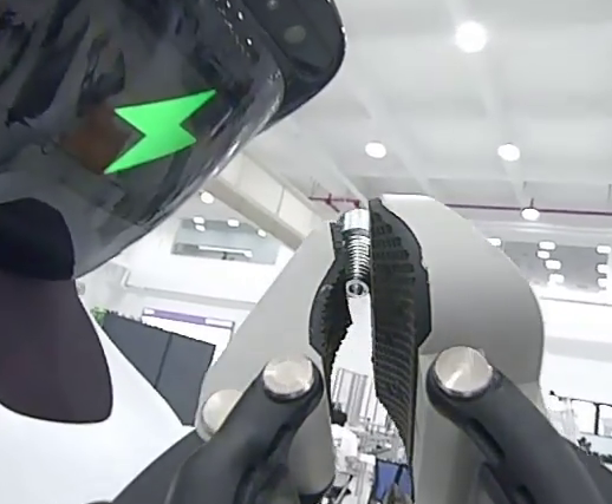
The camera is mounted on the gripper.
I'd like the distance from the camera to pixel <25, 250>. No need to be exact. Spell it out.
Thirty-one centimetres.
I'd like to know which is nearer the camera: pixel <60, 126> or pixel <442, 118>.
Pixel <60, 126>.
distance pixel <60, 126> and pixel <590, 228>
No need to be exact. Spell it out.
Nine hundred one centimetres.
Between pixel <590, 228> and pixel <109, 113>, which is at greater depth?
Pixel <590, 228>.
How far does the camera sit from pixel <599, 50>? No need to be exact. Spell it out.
Five hundred fifty-one centimetres.
